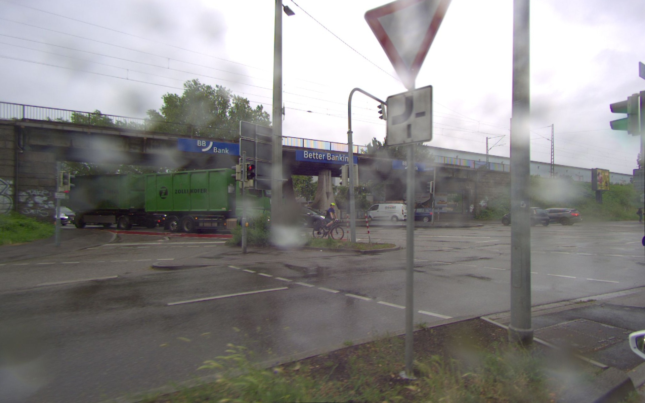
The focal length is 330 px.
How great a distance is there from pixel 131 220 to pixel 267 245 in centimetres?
1560

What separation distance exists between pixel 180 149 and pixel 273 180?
14870 millimetres

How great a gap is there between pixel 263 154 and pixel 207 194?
25.7 feet

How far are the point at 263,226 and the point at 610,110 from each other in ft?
37.3

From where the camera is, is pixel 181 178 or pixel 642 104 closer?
pixel 642 104

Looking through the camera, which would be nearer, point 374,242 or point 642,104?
point 642,104

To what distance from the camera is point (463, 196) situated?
42.5 meters

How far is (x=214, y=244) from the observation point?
1338 cm

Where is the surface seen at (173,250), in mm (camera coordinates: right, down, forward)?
(-5473, 1631, 11961)

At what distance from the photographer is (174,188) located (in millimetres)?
21138

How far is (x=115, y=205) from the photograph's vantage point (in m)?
23.5

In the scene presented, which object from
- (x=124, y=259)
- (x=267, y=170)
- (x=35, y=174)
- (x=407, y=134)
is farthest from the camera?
(x=35, y=174)

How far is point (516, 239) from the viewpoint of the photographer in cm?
328

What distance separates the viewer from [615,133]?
17.1 feet

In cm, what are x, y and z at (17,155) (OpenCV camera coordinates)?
(-1849, -279, 1988)

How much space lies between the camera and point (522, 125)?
3290mm

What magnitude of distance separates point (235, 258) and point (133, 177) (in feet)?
59.1

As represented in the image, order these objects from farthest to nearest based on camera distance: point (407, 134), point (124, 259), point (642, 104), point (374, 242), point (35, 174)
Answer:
point (35, 174) → point (374, 242) → point (124, 259) → point (642, 104) → point (407, 134)

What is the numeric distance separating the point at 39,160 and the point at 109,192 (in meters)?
4.36

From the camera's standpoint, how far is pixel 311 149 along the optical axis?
29.7 m

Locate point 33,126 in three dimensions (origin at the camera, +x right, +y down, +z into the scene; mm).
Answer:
(-18317, -4694, 20808)

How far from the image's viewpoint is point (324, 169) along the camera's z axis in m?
31.4

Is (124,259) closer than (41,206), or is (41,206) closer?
(124,259)
